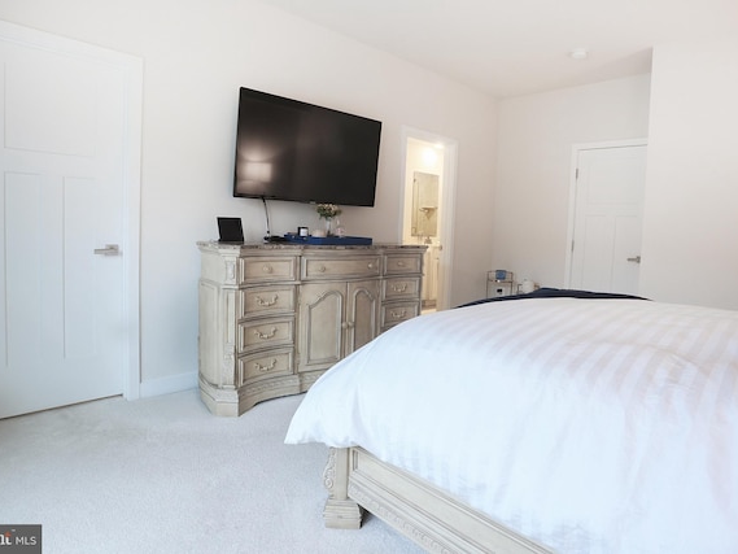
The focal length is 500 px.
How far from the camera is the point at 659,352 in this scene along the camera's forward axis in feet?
4.44

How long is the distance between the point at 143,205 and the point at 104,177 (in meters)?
0.26

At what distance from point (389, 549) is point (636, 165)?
4335 millimetres

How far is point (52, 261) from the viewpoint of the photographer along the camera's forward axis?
9.11ft

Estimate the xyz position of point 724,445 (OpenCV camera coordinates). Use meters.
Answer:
(0.71, 0.34, 0.99)

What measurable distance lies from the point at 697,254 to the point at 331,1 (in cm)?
331

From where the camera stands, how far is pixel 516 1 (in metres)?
3.31

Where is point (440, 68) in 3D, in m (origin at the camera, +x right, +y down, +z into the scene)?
(0.68, -1.98, 4.70)

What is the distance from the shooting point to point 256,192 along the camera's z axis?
3.36m

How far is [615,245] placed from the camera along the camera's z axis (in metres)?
4.87

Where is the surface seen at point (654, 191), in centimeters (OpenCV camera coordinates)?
(230, -69, 401)

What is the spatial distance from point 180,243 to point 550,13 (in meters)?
2.98

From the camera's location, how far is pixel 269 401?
312 centimetres

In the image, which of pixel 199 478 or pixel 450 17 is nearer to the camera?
pixel 199 478

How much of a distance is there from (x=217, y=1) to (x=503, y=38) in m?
2.18

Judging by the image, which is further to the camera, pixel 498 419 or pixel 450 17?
pixel 450 17

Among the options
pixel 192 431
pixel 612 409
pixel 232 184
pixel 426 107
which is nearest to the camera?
pixel 612 409

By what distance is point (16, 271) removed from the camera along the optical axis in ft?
8.73

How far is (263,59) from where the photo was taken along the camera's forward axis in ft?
11.4

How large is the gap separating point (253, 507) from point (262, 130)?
7.75ft

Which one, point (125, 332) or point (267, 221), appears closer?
point (125, 332)

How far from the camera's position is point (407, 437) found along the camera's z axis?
1.48 metres

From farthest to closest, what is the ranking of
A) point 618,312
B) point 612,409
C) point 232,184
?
1. point 232,184
2. point 618,312
3. point 612,409
